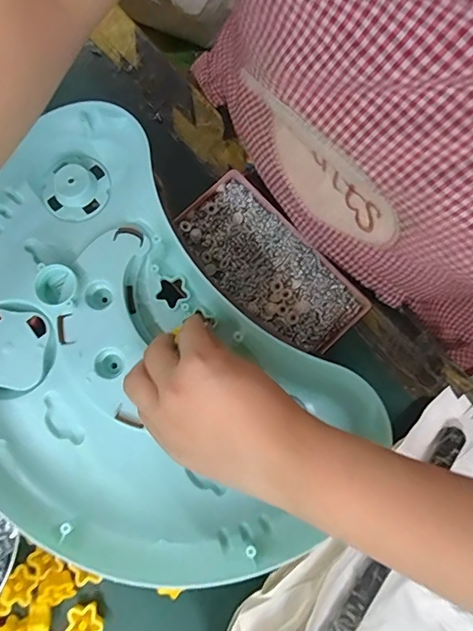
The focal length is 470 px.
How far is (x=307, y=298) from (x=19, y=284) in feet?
0.727

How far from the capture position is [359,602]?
353 mm

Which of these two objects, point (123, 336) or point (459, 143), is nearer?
point (459, 143)

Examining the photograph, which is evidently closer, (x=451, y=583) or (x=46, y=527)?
(x=451, y=583)

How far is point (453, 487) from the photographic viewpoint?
0.789ft

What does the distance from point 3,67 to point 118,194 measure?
125 mm

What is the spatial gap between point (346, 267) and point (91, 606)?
0.312 metres

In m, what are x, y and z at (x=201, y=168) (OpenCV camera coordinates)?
(-0.033, -0.133, 0.415)

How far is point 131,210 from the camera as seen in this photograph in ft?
1.134

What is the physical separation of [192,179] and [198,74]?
105 mm

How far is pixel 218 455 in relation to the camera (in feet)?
0.841

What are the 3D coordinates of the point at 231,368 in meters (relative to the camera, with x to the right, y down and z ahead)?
(-0.004, 0.029, 0.261)

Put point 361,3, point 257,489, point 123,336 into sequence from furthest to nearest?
1. point 123,336
2. point 257,489
3. point 361,3

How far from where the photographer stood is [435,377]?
387 millimetres

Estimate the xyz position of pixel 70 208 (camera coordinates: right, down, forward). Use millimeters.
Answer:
(-130, -84, 348)

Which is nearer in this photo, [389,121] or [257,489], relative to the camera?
[389,121]

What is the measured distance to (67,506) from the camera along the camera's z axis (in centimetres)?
30.1

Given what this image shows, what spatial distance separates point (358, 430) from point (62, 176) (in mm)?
279

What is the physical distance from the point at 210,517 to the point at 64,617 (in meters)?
0.148

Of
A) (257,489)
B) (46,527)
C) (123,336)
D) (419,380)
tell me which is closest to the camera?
(257,489)

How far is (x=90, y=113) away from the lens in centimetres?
33.5

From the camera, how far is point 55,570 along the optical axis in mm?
341

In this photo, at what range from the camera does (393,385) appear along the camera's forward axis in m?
0.385
